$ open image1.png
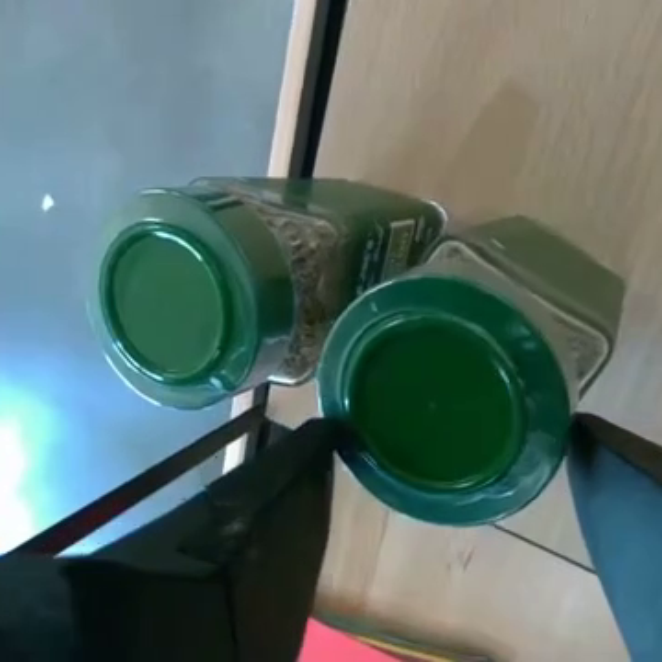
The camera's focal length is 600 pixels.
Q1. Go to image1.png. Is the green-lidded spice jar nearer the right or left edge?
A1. Right

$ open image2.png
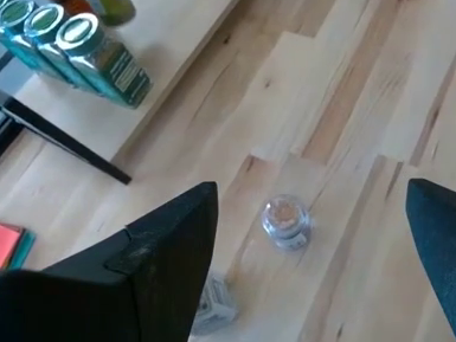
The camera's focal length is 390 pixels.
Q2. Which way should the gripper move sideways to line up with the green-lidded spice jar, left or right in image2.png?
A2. Left

